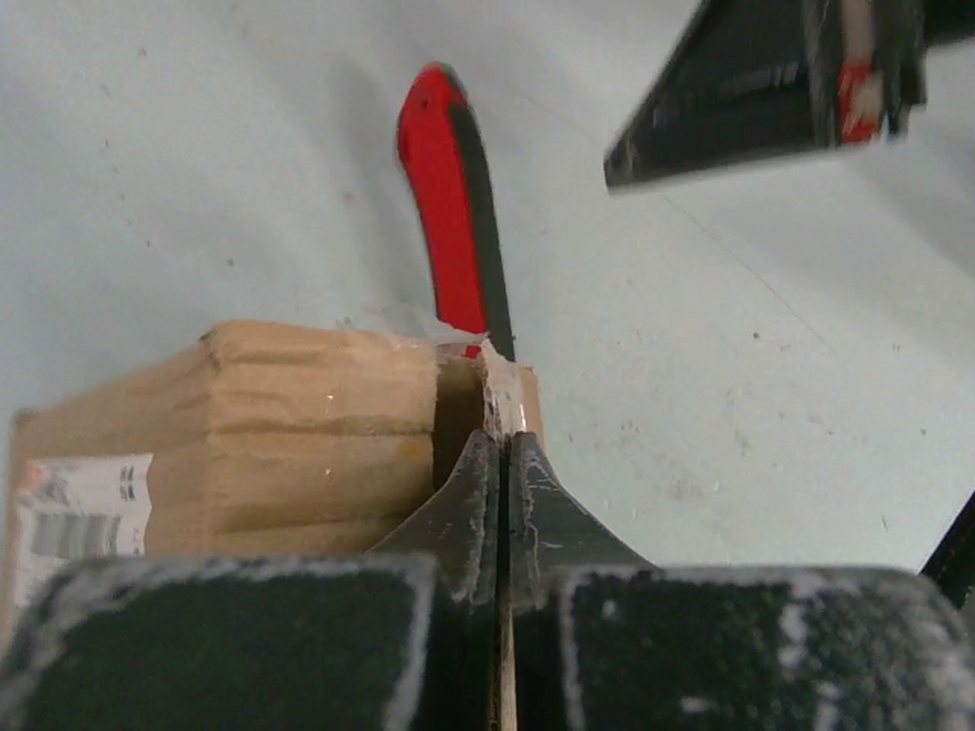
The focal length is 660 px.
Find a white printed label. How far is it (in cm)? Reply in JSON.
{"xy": [83, 506], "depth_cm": 13.2}
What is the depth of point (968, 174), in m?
0.388
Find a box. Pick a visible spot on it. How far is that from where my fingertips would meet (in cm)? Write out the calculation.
Where the fingertips would meet: pixel (505, 445), depth ~ 14.9 cm
Box: pixel (271, 445), depth ~ 11.0 cm
Forward = object depth - fingertip depth = 11.0 - 14.9 = -3.9 cm
Right of the fingertips ~ -3.9 cm
Down from the fingertips ~ -0.4 cm
Straight-line distance = sqrt(forward**2 + right**2 + down**2) = sqrt((-3.9)**2 + (-3.9)**2 + (-0.4)**2) = 5.5 cm
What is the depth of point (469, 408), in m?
0.145
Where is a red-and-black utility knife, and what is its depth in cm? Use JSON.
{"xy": [437, 136], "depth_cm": 28.6}
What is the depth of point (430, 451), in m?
0.132
